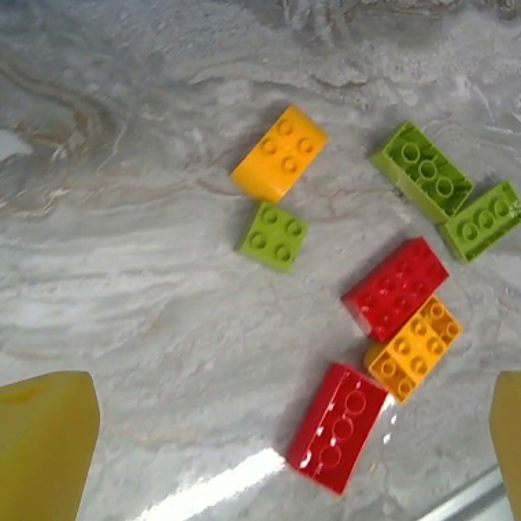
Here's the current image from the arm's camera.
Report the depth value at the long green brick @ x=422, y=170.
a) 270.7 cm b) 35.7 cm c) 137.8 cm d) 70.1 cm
b) 35.7 cm
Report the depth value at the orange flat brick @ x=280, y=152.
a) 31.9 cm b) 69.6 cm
a) 31.9 cm
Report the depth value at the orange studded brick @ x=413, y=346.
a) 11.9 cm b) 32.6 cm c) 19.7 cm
b) 32.6 cm
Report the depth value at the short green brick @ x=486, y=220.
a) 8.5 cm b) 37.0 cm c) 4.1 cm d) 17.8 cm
b) 37.0 cm
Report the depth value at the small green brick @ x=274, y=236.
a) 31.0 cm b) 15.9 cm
a) 31.0 cm
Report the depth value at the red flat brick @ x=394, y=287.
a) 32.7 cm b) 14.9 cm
a) 32.7 cm
